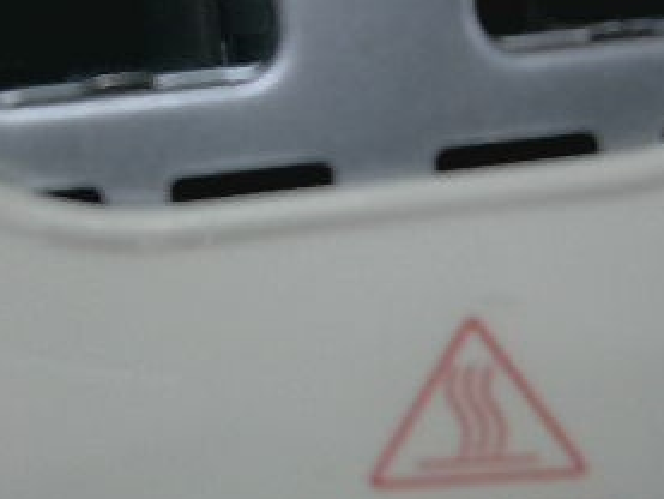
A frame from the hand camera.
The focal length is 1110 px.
what's the real distance the surface at 327,104 to the surface at 195,473
Give it in centimeters. Roughly is fine. Answer: roughly 3 cm
Say the depth of the surface at 195,181. Give it in centimeters. Roughly is fine. Answer: roughly 9 cm
How far off is the surface at 327,104 from whoever took this picture in centimeters? Roughly is fine. Answer: roughly 9 cm
